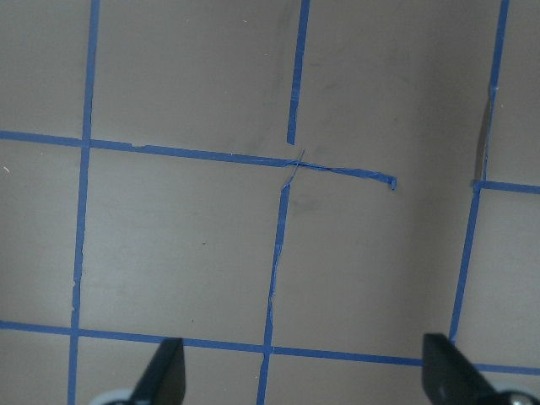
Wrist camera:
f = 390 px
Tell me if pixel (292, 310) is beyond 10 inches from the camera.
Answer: yes
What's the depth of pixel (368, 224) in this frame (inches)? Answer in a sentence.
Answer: Pixel (368, 224) is at a depth of 19.2 inches.
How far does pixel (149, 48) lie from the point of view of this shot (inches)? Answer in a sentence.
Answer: The distance from the camera to pixel (149, 48) is 18.0 inches.
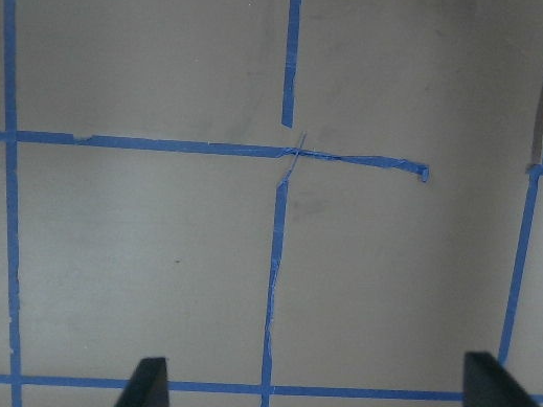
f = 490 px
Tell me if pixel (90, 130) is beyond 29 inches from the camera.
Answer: no
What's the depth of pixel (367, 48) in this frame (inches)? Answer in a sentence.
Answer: Pixel (367, 48) is at a depth of 16.8 inches.
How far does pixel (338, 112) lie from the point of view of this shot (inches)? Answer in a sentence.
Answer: The distance from the camera to pixel (338, 112) is 17.2 inches.
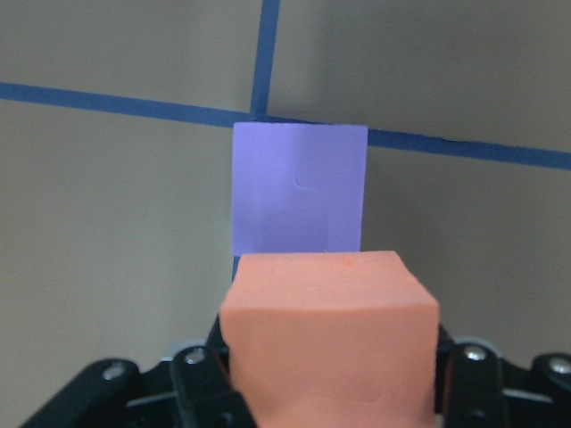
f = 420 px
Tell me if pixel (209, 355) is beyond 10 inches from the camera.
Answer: no
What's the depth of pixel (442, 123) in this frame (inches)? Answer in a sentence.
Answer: Pixel (442, 123) is at a depth of 9.3 inches.
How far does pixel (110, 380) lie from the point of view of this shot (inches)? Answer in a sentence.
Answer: The distance from the camera to pixel (110, 380) is 3.9 inches.
